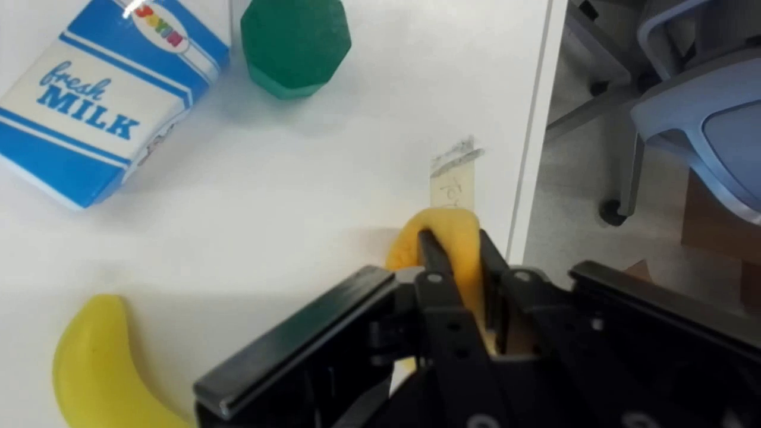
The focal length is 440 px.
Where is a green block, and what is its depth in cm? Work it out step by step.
Location: (295, 44)
Edge pixels: (242, 49), (349, 49)
Size in pixels = 349 - 242 = 107 px
Physical size ≈ 3.9 cm
Depth = focal length * physical size / size in pixels = 440 * 3.9 / 107 = 16.0 cm
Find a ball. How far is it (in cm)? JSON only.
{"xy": [455, 222], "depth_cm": 16.3}
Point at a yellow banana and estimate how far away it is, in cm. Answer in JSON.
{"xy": [104, 368], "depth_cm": 17.8}
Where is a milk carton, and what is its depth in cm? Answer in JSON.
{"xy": [101, 100], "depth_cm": 14.3}
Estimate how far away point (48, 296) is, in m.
0.191
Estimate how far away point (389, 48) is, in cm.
21.6
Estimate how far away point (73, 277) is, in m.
0.193
